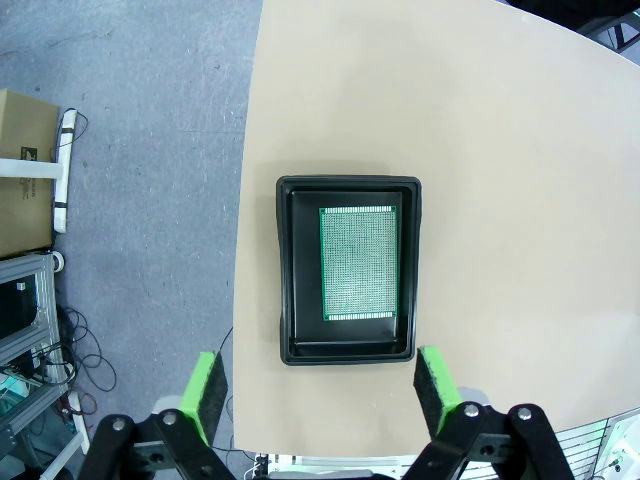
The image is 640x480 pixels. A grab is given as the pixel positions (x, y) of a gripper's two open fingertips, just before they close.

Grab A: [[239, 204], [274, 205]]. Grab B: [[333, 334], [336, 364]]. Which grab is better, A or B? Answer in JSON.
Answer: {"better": "B", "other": "finger_hits_object"}

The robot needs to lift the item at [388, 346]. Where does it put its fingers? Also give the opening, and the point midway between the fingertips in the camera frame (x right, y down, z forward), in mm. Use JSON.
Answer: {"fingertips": [[351, 271], [421, 269]], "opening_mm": 75, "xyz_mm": [70, 26, 369]}

